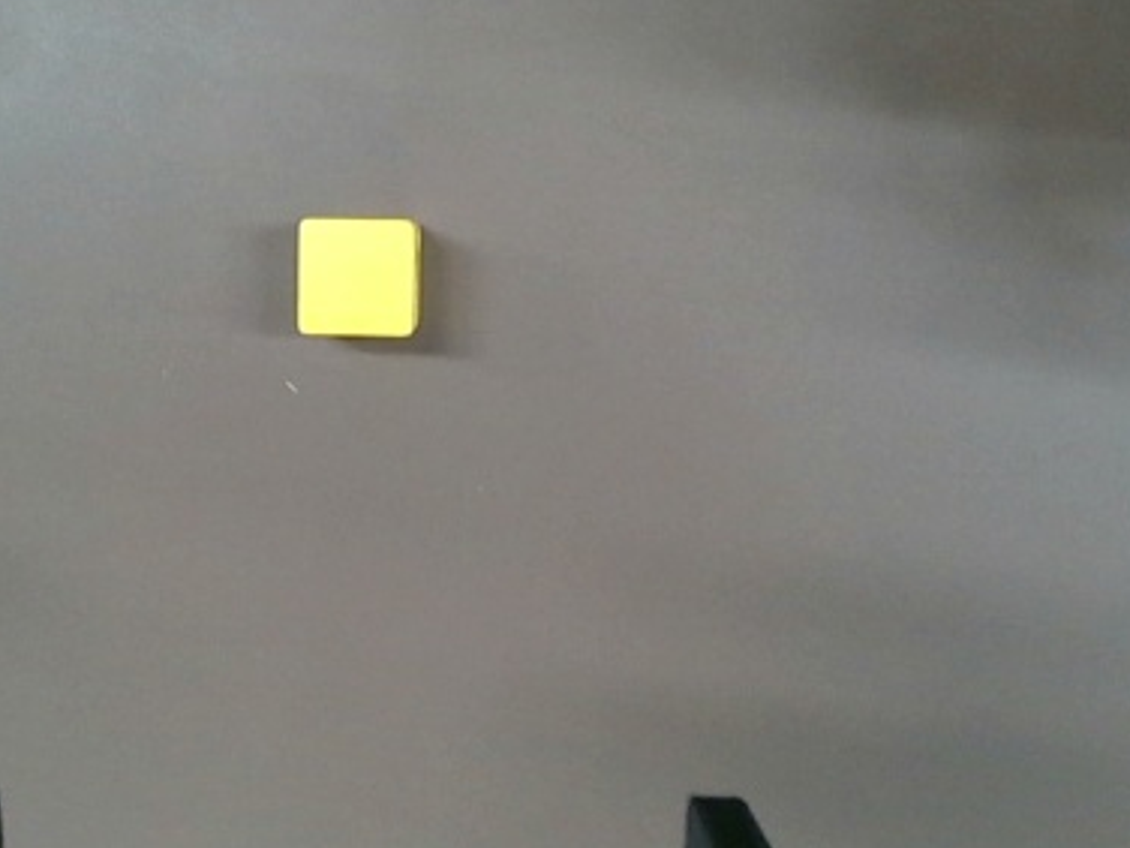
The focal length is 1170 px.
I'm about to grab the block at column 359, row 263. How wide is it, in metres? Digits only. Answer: 0.051
